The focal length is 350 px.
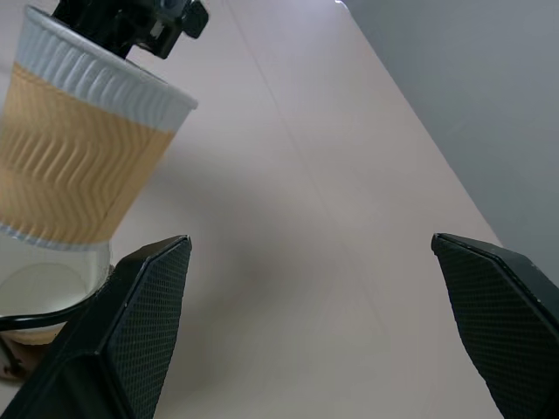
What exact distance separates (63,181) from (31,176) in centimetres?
1.2

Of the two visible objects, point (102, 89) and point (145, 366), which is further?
point (102, 89)

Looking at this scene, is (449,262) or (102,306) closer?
(102,306)

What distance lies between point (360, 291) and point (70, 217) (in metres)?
0.347

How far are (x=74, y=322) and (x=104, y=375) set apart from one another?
0.44 inches

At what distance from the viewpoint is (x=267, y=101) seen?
0.511 m

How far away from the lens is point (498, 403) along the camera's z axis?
73mm

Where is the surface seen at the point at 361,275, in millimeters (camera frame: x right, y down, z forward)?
(108, 85, 435)

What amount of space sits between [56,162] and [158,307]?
9.6cm

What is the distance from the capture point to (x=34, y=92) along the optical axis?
0.128 m

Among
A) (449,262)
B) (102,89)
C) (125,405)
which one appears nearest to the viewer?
(125,405)

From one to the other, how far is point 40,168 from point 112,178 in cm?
2.7

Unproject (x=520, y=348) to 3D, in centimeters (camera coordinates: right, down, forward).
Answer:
(4.7, 2.7, 6.6)

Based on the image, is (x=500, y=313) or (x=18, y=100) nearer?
(x=500, y=313)

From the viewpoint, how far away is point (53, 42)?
0.397ft

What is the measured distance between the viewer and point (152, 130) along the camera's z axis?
0.148 metres

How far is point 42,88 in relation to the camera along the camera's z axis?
0.127 meters

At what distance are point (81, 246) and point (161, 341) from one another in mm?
103

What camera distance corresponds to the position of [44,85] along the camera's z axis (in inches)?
4.98

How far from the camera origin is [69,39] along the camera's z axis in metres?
0.120

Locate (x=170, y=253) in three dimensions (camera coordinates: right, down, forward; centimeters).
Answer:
(-2.6, 1.1, 8.6)

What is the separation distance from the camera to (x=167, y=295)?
0.082 meters

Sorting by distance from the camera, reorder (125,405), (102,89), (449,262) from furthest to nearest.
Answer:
(102,89) → (449,262) → (125,405)
